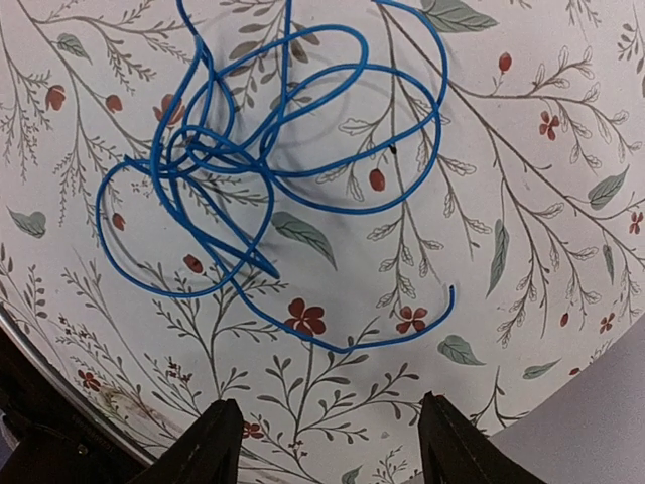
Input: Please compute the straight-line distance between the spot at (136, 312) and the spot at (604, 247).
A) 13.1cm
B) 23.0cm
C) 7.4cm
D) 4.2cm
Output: B) 23.0cm
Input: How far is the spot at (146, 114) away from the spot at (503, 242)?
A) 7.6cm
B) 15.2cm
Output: B) 15.2cm
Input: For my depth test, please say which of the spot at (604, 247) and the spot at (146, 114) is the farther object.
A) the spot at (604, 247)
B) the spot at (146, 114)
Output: A) the spot at (604, 247)
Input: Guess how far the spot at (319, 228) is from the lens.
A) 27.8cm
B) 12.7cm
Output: B) 12.7cm
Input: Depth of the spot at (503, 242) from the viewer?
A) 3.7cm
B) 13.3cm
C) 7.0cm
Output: B) 13.3cm
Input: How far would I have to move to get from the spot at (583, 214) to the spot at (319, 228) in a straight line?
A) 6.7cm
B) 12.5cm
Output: B) 12.5cm
